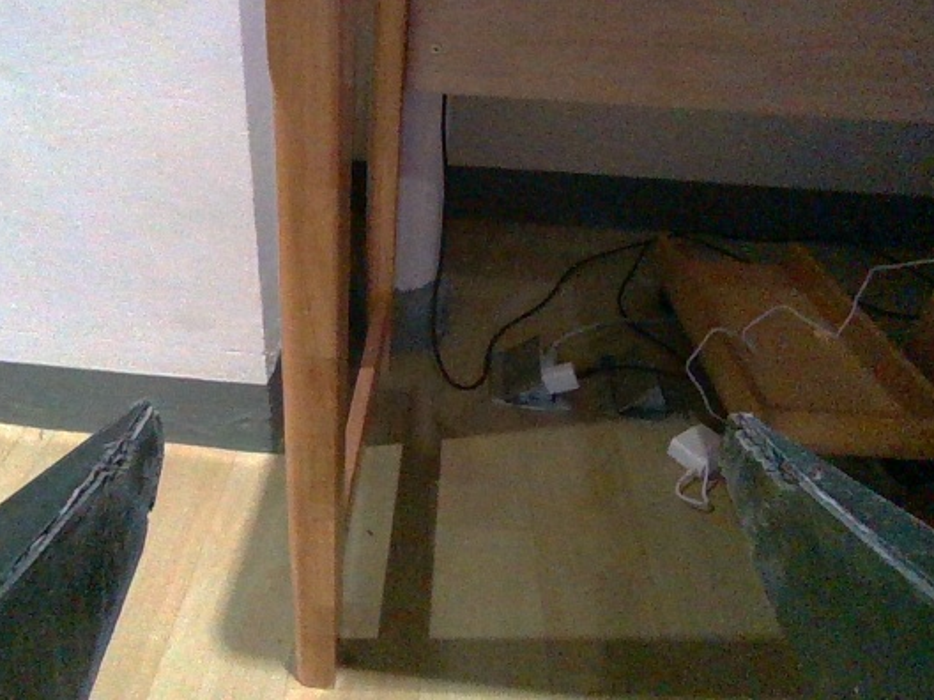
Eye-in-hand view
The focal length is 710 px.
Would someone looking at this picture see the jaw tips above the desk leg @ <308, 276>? No.
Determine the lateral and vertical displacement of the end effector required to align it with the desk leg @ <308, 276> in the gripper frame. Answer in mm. Left 48 mm, down 128 mm.
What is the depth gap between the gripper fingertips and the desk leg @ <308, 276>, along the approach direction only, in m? About 0.276 m.
